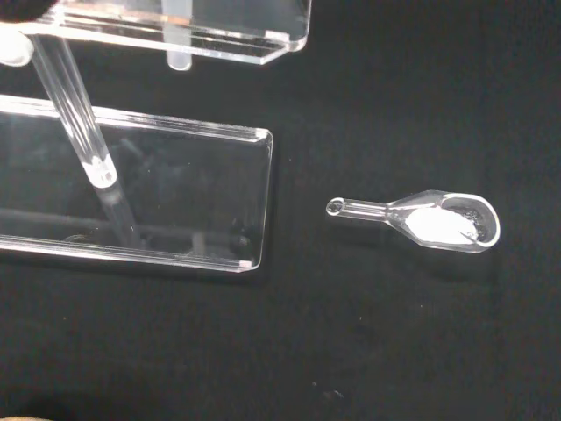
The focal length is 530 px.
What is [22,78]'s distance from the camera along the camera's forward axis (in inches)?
13.81

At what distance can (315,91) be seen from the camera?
14.75 inches

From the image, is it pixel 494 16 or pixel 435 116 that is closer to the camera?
pixel 435 116

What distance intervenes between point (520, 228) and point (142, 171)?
0.245m

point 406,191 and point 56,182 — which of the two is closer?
point 56,182

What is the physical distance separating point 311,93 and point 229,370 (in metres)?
0.194

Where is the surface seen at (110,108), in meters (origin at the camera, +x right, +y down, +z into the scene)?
(-0.112, -0.067, 0.350)

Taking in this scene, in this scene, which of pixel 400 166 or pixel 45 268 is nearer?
pixel 45 268

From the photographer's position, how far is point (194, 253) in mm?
318

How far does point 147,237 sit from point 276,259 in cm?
7.8

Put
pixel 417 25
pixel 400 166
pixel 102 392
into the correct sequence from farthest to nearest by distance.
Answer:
pixel 417 25 > pixel 400 166 > pixel 102 392

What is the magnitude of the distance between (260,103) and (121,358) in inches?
7.26

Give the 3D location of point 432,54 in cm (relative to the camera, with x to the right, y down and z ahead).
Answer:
(11.1, -11.6, 40.0)

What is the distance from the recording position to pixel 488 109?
38.6 cm

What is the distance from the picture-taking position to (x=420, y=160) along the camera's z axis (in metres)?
0.362

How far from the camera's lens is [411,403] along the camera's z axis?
300mm

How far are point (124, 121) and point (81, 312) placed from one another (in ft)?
0.408

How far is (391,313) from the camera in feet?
1.044

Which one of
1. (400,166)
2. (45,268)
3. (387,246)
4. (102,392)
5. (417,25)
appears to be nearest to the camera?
(102,392)

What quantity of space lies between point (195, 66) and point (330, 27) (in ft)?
0.346

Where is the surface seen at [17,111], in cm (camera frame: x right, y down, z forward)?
(-16.7, -6.3, 34.0)

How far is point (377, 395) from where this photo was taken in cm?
29.9

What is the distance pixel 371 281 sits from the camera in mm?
324
